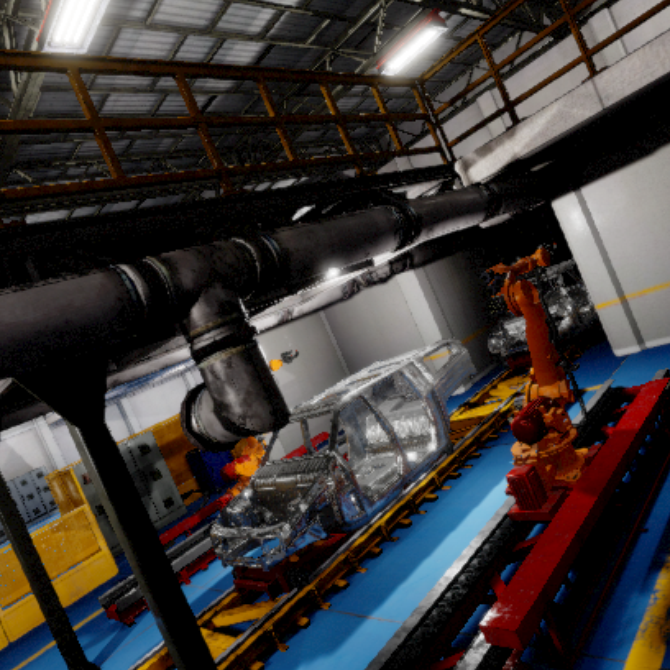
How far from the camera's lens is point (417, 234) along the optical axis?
5707mm

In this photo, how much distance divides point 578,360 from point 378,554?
715 centimetres

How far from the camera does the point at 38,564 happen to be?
6211 millimetres

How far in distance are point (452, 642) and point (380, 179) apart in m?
4.87

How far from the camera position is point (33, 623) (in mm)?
8932

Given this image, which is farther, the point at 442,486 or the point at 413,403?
the point at 413,403

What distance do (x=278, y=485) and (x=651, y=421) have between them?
171 inches

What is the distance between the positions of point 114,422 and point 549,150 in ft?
80.1

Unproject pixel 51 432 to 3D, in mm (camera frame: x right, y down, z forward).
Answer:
(-13472, 4674, 24353)

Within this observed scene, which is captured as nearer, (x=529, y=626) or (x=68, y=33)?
(x=529, y=626)

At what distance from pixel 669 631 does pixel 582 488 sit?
4.06ft

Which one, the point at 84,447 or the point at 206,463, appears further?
the point at 206,463

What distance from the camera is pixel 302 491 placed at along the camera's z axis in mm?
6455

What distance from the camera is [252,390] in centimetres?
370

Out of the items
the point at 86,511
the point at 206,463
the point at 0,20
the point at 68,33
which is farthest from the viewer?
the point at 206,463

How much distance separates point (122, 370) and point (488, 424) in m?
5.87

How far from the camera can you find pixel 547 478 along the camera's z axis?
17.0ft

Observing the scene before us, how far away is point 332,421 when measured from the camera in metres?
6.63

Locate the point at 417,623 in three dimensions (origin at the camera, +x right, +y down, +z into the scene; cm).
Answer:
(64, 224, 405)

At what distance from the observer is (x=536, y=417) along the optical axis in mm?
5052

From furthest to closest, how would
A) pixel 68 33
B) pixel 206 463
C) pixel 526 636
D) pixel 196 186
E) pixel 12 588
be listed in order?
pixel 196 186, pixel 206 463, pixel 12 588, pixel 68 33, pixel 526 636

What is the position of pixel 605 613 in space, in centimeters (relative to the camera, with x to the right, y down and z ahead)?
(199, 207, 391)

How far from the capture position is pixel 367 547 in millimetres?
6434
